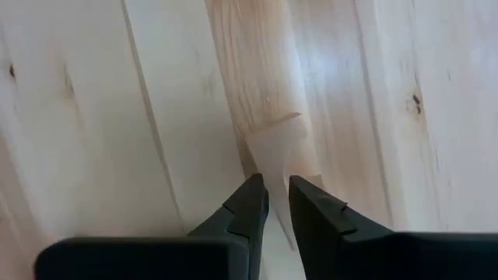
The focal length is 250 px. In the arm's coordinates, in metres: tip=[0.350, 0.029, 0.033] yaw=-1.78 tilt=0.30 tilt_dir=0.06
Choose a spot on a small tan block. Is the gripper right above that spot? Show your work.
Small tan block: pixel (274, 152)
Where the gripper would land: (276, 170)
Offset right in the picture ≈ -0.001 m
Offset up in the picture ≈ 0.011 m
Picture right, in the arm's axes = (cos(yaw), sin(yaw)) = (cos(-1.78), sin(-1.78)) = (-0.208, -0.978)
Picture up, in the arm's axes = (-sin(yaw), cos(yaw)) = (0.978, -0.208)
Move = offset right · picture right + offset up · picture up = -0.001 · (-0.208, -0.978) + 0.011 · (0.978, -0.208) = (0.011, -0.001) m
New position = tip + move = (0.350, 0.029) + (0.011, -0.001) = (0.361, 0.028) m
Distance to move = √(0.011² + (-0.001)²) = 0.011 m
Lined up (within 0.02 m)? 0.011 < 0.02, so yes
